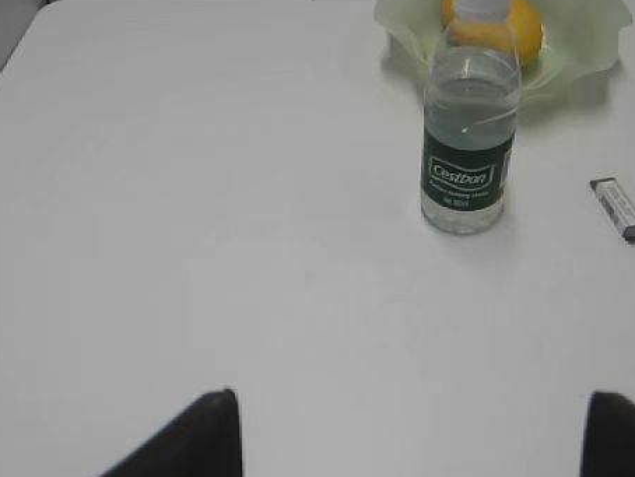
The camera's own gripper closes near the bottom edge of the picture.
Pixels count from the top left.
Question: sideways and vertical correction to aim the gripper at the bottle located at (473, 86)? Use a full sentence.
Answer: To aim the arm at the bottle located at (473, 86), jog it 4.1 centimeters to the right and 2.6 centimeters up.

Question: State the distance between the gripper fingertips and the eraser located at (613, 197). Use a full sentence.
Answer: The eraser located at (613, 197) sits 40.9 centimeters from the gripper's fingertips.

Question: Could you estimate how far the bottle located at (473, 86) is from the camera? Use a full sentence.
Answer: The distance between the lens and the bottle located at (473, 86) is 39.7 centimeters.

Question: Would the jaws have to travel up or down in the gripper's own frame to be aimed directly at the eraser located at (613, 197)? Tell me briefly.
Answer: The gripper should go down.

